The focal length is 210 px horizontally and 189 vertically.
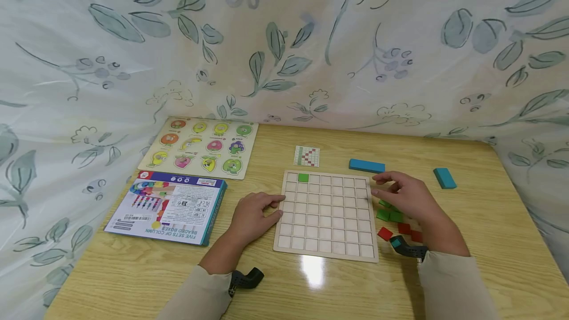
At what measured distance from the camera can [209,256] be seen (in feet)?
1.304

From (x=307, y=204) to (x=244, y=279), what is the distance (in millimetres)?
220

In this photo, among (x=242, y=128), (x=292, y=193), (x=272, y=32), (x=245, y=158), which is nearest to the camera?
(x=272, y=32)

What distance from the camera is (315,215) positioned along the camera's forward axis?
0.494m

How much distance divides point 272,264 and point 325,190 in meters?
0.224

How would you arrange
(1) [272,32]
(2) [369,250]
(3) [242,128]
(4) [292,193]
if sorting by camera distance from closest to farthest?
1. (1) [272,32]
2. (2) [369,250]
3. (4) [292,193]
4. (3) [242,128]

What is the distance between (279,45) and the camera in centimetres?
42.2

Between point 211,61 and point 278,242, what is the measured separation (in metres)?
0.451

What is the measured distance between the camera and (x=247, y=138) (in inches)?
24.79

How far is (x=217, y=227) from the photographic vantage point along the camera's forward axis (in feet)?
1.608

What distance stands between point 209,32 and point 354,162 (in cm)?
46.8

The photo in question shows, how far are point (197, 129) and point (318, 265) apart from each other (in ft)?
1.752

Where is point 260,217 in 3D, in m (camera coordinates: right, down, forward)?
(-0.047, 0.132, 0.434)

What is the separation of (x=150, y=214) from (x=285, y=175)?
32.9 centimetres

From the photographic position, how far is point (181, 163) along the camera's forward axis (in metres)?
0.578

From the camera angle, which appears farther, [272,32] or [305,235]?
[305,235]

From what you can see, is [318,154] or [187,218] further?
[318,154]

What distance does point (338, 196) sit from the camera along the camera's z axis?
52.0 cm

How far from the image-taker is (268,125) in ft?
2.141

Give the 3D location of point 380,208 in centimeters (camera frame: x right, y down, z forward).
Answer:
(23.6, 12.9, 50.4)

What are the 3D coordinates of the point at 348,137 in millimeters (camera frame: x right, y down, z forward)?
(199, -75, 634)

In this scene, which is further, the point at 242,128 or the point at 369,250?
the point at 242,128

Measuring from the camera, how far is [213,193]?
0.496 m
